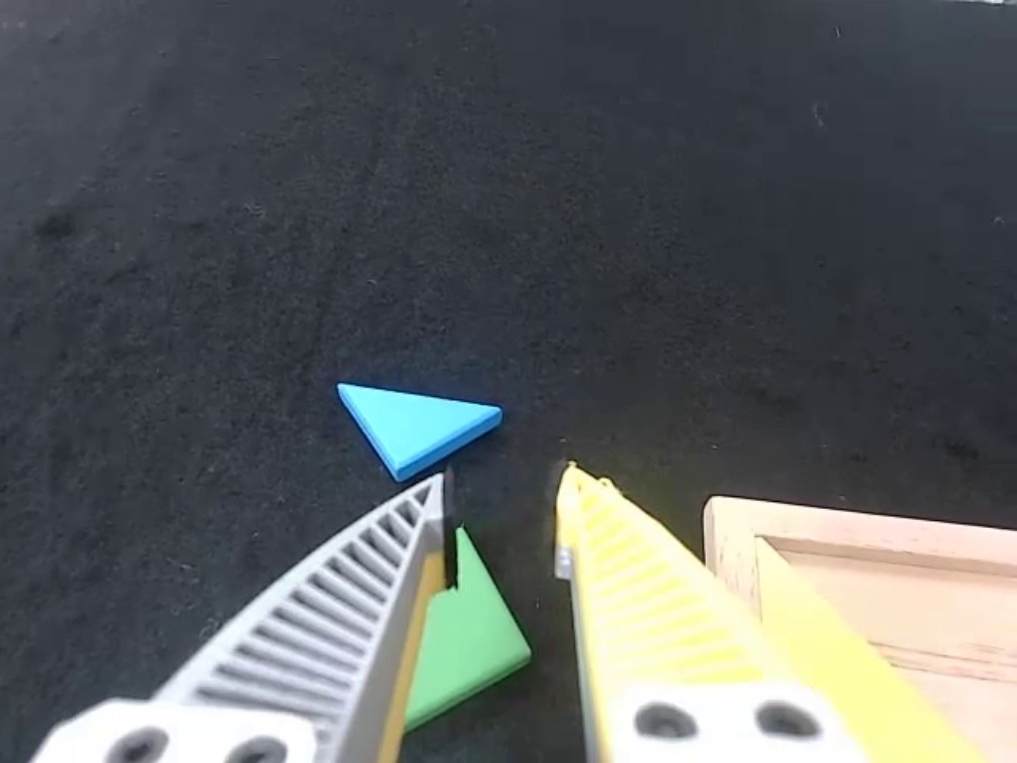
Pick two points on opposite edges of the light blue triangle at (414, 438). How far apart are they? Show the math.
Real size ≈ 2.1 cm
Edges: (408, 479), (421, 394)
Size in pixels = √((421 - 408)² + (479 - 394)²) = 86 px
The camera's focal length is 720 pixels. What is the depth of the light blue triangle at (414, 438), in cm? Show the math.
Distance = focal length · real size / size in pixels = 720 · 2.1 / 86 = 17.6 cm
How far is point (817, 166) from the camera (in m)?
0.239
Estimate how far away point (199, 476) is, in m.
0.171
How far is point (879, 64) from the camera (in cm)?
27.3
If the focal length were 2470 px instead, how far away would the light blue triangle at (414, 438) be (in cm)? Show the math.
Distance = focal length · real size / size in pixels = 2470 · 2.1 / 86 = 60.3 cm
